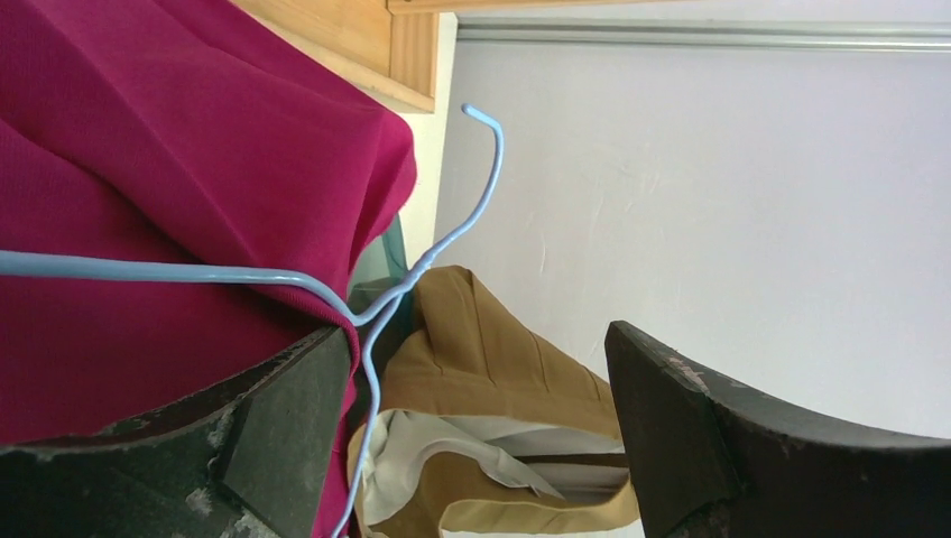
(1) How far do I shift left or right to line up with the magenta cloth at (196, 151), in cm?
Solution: Left by 9.5 centimeters.
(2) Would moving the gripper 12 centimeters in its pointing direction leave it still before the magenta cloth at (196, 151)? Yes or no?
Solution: No.
